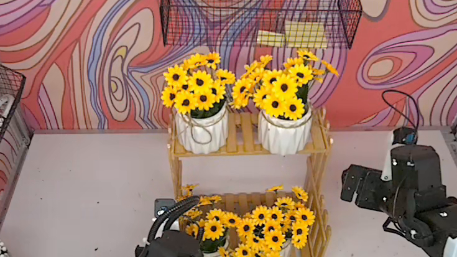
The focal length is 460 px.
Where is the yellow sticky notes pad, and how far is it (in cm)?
(313, 35), 84.7 cm
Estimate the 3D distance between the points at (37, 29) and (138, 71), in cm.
24.3
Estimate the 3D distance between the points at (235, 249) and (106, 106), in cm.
58.2
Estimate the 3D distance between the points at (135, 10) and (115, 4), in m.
0.04
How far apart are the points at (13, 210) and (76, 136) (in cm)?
28.0
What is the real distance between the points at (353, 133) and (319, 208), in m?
0.46
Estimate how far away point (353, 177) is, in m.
0.78
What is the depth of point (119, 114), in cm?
122.0
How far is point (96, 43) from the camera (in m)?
1.07
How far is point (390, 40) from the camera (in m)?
1.07
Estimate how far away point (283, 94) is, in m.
0.67
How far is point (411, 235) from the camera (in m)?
0.63
